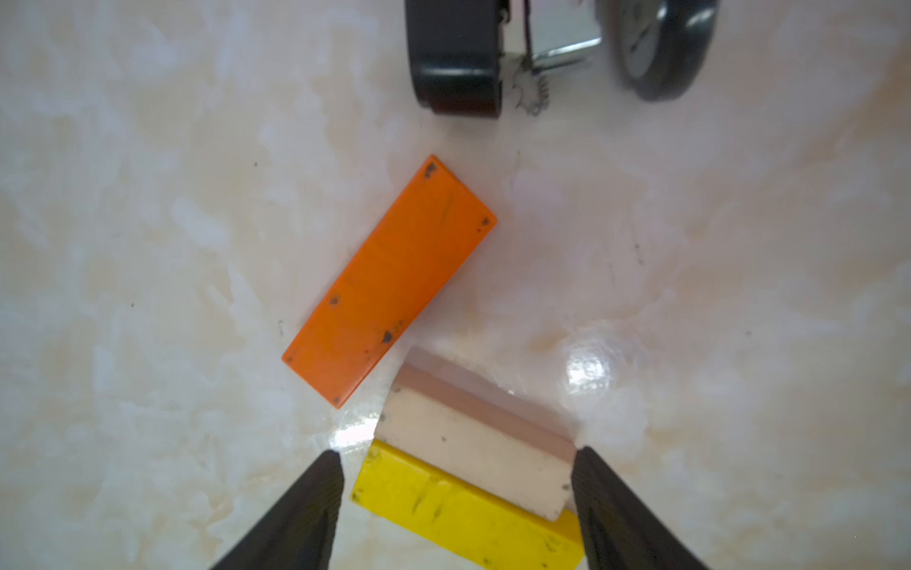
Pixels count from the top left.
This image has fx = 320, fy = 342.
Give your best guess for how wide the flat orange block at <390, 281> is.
roughly 2.9 cm

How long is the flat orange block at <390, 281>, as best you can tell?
roughly 8.8 cm

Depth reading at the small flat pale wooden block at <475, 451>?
roughly 11.7 cm

